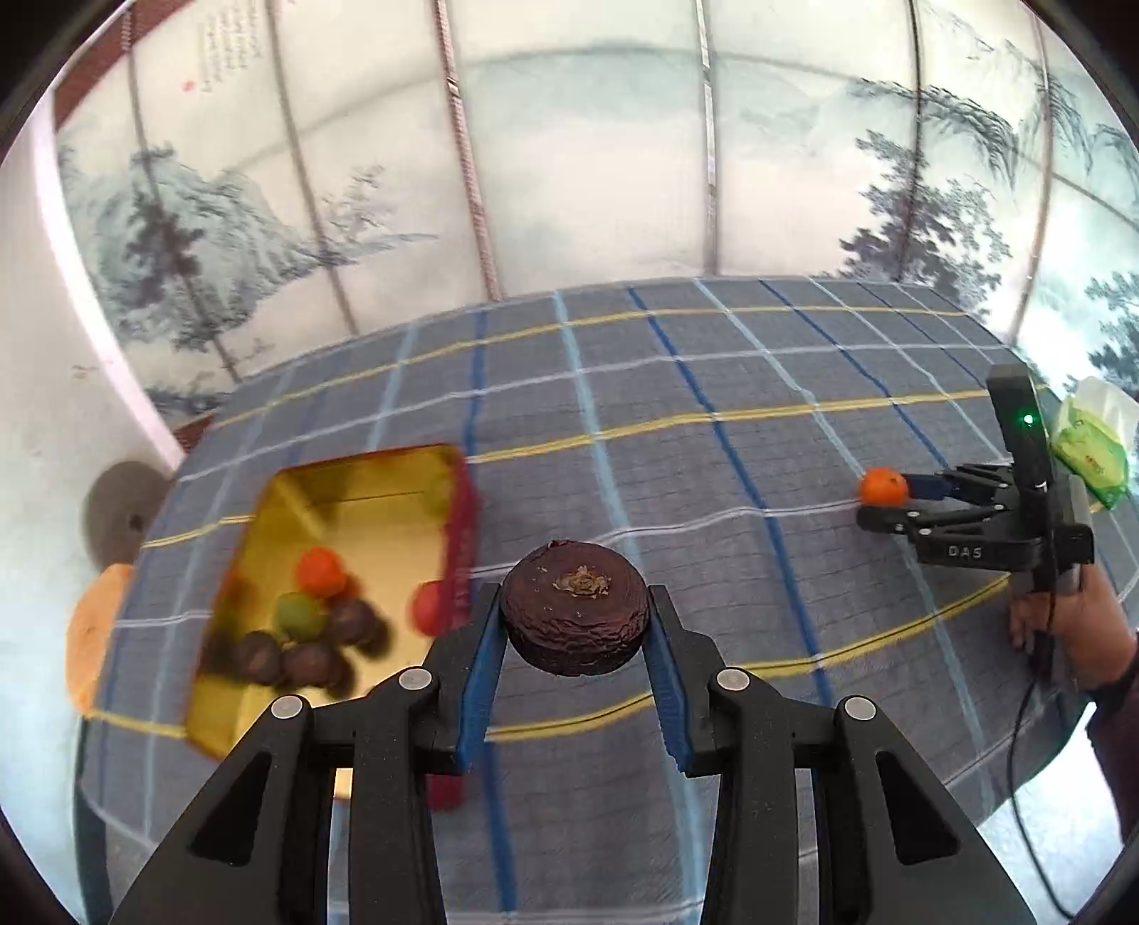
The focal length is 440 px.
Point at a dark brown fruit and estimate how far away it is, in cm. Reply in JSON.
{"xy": [575, 602], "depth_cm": 10.3}
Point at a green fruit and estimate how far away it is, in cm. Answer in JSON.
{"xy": [298, 615], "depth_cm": 23.5}
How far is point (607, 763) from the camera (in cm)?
19.0
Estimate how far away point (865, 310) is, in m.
0.503
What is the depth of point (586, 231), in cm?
81.5
